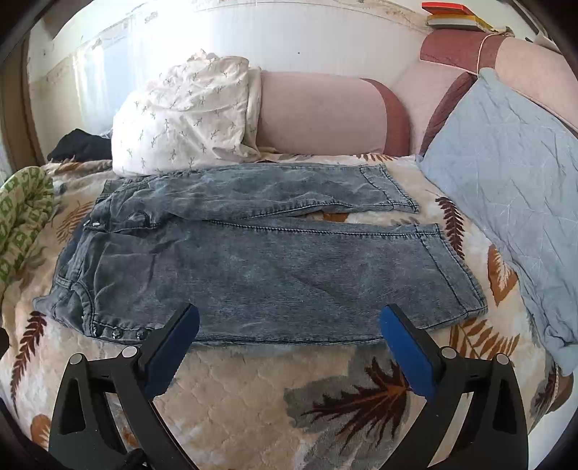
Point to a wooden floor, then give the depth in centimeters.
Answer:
I don't see any wooden floor in this image.
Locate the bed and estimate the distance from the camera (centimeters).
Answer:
(252,394), 15.5cm
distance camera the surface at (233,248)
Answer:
27.9cm
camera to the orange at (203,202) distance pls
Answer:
I'd need a view that shows the orange, and this one doesn't.
